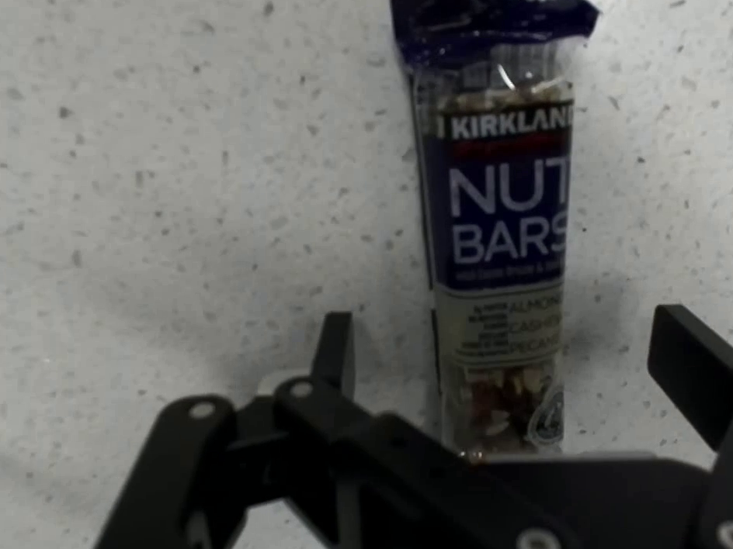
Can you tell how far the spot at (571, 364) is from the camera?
17.9cm
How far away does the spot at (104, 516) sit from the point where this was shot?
18.8cm
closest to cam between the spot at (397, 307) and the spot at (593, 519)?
the spot at (593, 519)
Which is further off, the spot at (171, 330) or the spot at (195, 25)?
the spot at (171, 330)
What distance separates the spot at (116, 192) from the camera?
14.6cm
